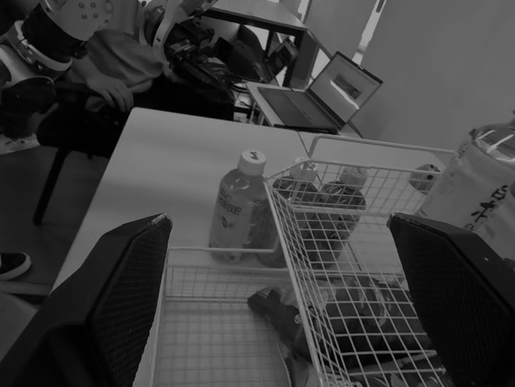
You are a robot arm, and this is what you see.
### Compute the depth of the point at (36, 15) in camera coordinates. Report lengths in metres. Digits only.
0.354

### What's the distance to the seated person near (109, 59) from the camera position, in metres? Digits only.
1.046

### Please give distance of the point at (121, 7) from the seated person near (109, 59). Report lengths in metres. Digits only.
0.792

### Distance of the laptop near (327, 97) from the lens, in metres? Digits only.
1.249

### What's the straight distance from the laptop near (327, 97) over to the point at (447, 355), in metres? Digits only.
1.264

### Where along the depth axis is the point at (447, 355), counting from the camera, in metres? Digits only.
0.075

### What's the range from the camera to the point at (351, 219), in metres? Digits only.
0.391

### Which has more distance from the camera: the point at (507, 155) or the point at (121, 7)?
point at (121, 7)

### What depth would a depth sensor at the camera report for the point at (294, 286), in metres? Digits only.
0.193

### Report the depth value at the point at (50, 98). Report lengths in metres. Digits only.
0.396

